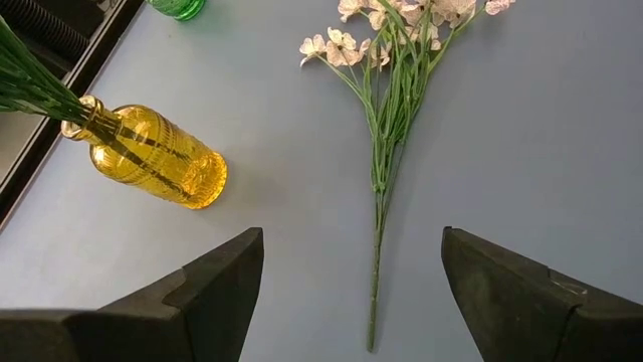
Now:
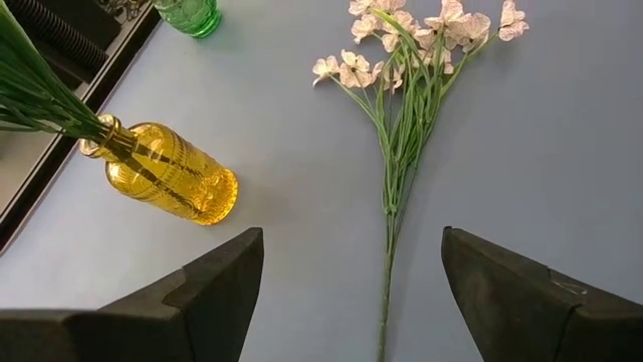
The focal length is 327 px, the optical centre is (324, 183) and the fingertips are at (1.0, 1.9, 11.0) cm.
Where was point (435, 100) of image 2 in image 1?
[422, 76]
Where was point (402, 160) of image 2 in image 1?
[390, 138]
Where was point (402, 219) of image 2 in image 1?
[390, 197]
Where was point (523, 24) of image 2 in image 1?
out of view
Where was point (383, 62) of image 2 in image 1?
[370, 40]
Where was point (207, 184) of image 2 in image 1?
[195, 167]
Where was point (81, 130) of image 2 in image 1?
[62, 111]
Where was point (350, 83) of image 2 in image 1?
[337, 62]
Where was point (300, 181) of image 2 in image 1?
[290, 163]
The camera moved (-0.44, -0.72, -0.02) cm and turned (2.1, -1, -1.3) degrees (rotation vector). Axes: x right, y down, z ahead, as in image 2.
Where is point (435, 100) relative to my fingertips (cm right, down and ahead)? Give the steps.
Match in image 1: (422, 76)
Lens distortion: small
Corrected for the turn = (422, 76) rotated by (-2.1, 1, 1.3) degrees = (429, 91)
Parallax in y = 91 - 100 = -9 px, too small to triangulate
Estimated depth ≈ 26.8 cm
Right of the camera = (x - centre x) · depth / focal length = (435 - 324) · 26.8 / 327 = 9.1 cm
Down from the camera = (y - centre y) · depth / focal length = (100 - 183) · 26.8 / 327 = -6.8 cm
From the fingertips = (right, down, depth) - fingertips = (9.1, -6.8, 26.8) - (1.0, 1.9, 11.0) = (8.1, -8.7, 15.8) cm
Would closing now pinch that exact spot? no
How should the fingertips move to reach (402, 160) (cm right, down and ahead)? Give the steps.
Match in image 1: (390, 138)
Lens distortion: small
Corrected for the turn = (390, 138) rotated by (-2.1, 1, 1.3) degrees = (397, 152)
Parallax in y = 152 - 160 = -8 px, too small to triangulate
Estimated depth ≈ 26.1 cm
Right of the camera = (x - centre x) · depth / focal length = (402 - 324) · 26.1 / 327 = 6.2 cm
Down from the camera = (y - centre y) · depth / focal length = (160 - 183) · 26.1 / 327 = -1.8 cm
From the fingertips = (right, down, depth) - fingertips = (6.2, -1.8, 26.1) - (1.0, 1.9, 11.0) = (5.2, -3.7, 15.1) cm
Would closing now pinch that exact spot? no
